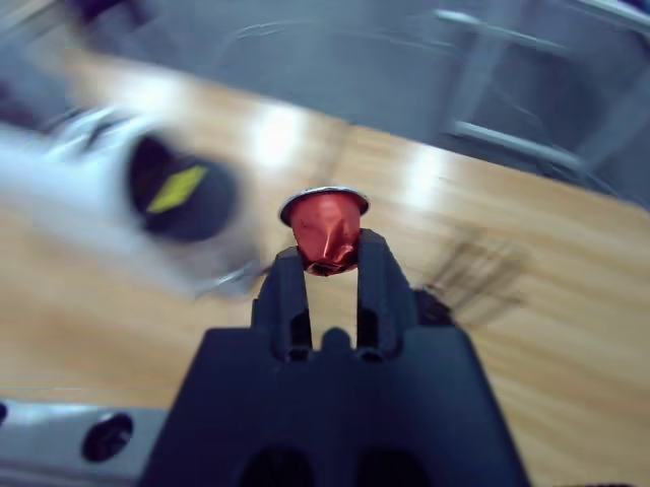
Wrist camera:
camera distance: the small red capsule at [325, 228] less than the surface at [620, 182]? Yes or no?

Yes.

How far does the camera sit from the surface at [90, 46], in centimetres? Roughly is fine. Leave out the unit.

163

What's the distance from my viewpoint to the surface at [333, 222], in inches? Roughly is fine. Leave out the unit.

4

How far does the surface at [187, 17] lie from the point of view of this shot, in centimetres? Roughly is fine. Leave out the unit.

206

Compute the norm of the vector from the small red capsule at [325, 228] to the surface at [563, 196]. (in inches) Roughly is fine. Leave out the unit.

24

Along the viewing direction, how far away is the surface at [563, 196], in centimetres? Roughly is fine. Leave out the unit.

54

